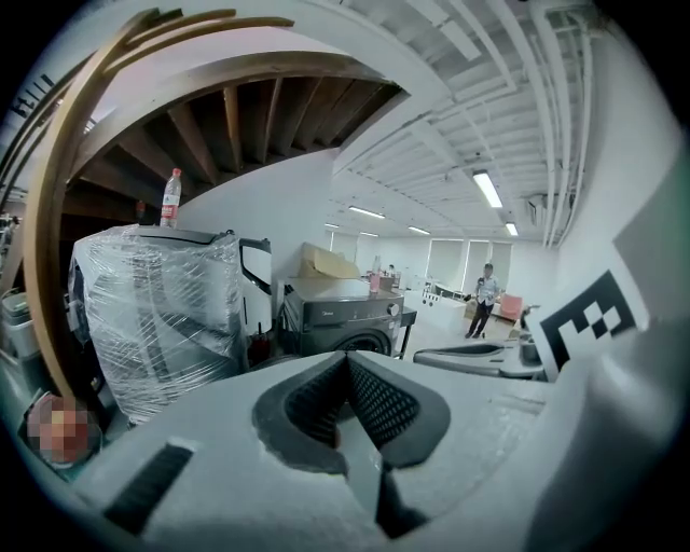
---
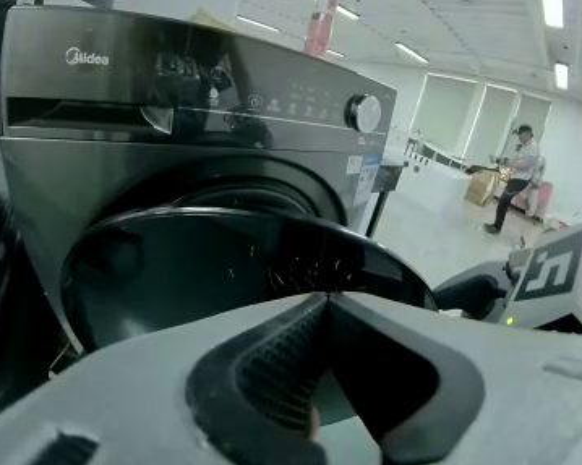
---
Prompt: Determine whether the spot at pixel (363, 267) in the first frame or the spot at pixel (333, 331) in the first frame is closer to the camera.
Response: the spot at pixel (333, 331) in the first frame

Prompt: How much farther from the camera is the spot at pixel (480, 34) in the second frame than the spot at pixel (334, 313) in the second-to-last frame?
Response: 1.62 m

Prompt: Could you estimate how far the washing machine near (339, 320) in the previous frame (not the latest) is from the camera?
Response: 0.70 m

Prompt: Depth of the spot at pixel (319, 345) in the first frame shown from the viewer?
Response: 0.67 m

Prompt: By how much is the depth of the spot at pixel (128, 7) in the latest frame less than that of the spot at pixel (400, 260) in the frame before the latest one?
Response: 5.09 m

